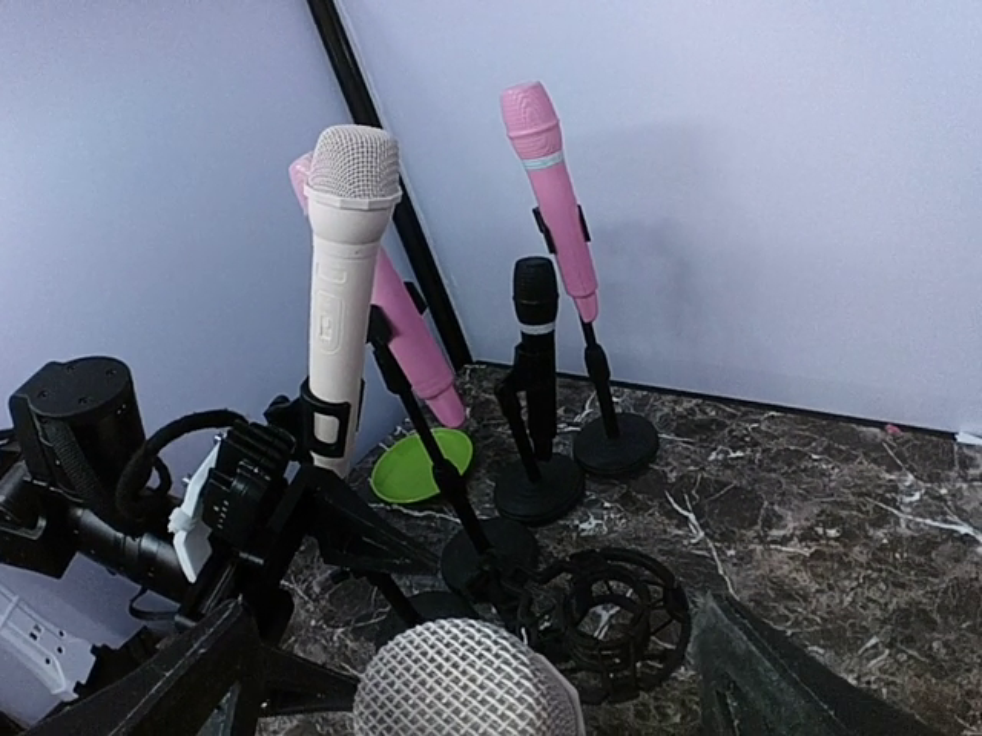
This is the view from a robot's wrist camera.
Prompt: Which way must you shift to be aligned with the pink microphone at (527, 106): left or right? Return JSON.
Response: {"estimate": "right"}

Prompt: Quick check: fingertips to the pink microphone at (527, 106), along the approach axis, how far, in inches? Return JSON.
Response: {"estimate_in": 14.3}

